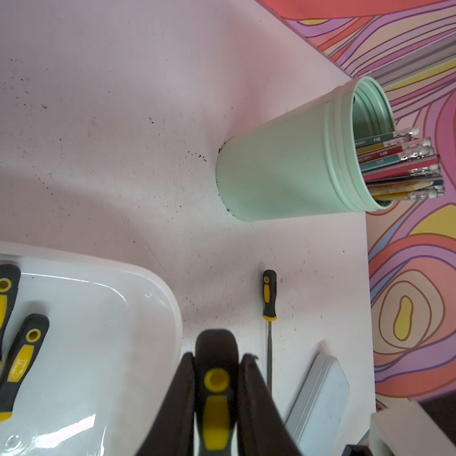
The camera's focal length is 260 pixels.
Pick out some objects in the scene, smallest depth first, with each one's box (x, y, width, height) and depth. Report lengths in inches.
pencil: [378, 187, 66, 14]; 8.0 in
mint green cup: [216, 77, 180, 144]; 8.4 in

